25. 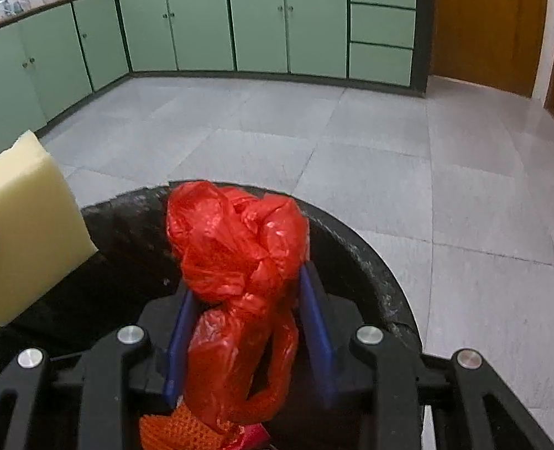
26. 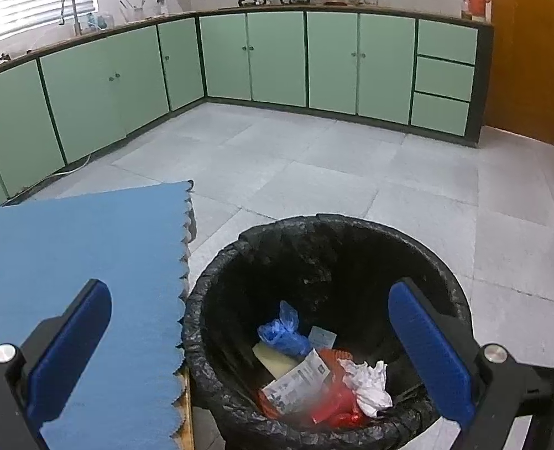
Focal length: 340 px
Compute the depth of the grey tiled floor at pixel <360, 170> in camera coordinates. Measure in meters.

1.632 meters

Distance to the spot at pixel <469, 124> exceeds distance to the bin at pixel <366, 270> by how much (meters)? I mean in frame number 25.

1.234 meters

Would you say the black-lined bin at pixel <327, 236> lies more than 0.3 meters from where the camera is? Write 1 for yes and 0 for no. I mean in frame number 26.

1

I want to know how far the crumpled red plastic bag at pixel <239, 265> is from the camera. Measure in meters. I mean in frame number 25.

0.107 meters

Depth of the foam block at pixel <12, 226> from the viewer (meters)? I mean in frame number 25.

0.143 meters

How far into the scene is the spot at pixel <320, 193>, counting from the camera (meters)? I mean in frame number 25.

1.132 meters

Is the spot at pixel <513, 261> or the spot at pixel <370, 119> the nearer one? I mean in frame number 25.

the spot at pixel <513, 261>

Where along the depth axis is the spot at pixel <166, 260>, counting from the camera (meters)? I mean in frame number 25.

0.321 meters

